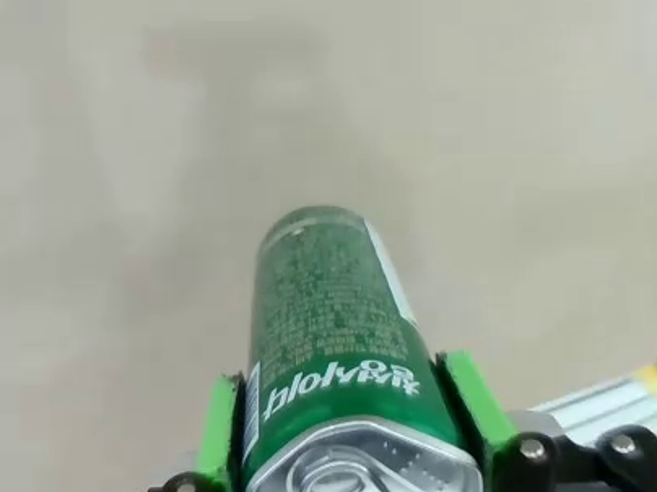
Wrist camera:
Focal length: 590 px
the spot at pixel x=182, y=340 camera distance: 305 mm
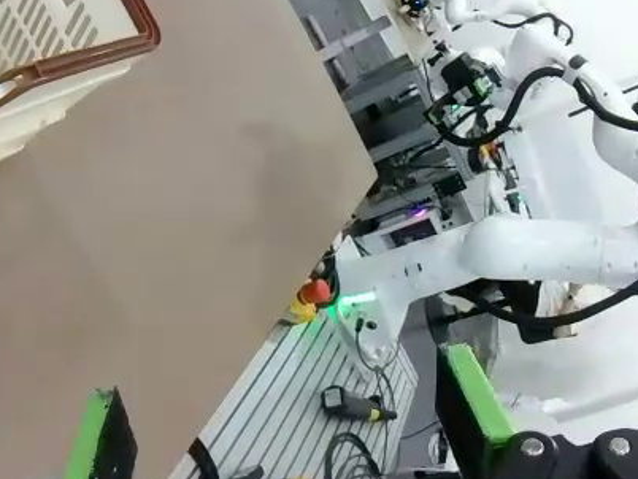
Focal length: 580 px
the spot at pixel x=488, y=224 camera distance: 985 mm
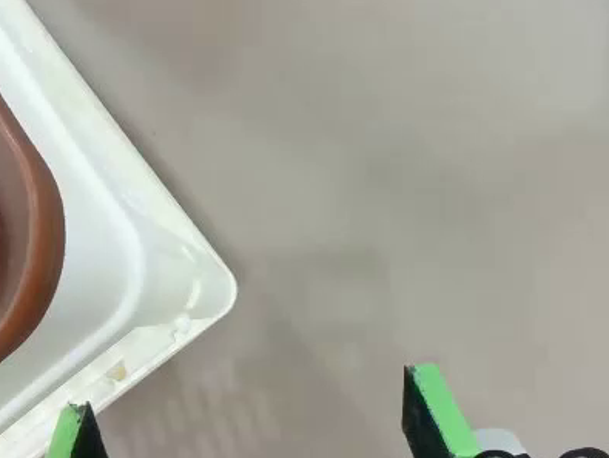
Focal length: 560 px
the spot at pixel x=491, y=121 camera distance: 272 mm
